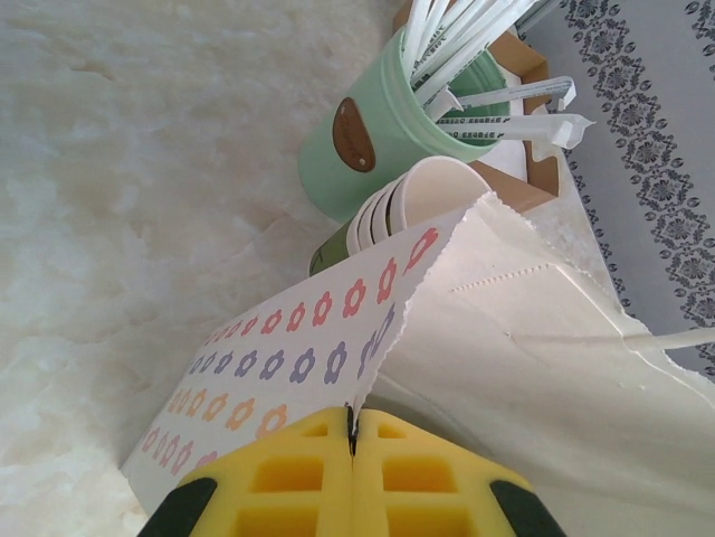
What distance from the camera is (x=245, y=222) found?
1.200 ft

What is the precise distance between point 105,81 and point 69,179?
0.087 meters

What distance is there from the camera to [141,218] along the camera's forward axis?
0.324 m

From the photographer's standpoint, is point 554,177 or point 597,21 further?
point 597,21

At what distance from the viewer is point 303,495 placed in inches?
2.40

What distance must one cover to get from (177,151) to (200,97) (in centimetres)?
5.7

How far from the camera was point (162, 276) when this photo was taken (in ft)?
1.058

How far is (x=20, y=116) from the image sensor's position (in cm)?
30.0

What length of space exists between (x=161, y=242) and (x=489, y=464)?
0.311 m

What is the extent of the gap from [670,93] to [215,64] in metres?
0.600

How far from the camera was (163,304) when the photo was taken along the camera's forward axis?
31.8 centimetres

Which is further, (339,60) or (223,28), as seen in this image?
(339,60)

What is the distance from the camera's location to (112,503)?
274mm

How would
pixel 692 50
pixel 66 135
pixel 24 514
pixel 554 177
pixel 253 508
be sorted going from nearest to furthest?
pixel 253 508, pixel 24 514, pixel 66 135, pixel 554 177, pixel 692 50

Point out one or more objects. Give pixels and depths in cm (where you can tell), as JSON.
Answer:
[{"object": "counter", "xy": [134, 168], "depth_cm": 33.1}, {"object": "paper bag", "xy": [301, 370]}, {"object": "pale green holder", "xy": [370, 134], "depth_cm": 31.6}]

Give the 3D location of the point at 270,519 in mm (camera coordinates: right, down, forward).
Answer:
(-11, 34, 60)

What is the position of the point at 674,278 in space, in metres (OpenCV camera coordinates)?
(0.476, 0.009, 0.638)

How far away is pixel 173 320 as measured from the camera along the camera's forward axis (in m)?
0.319
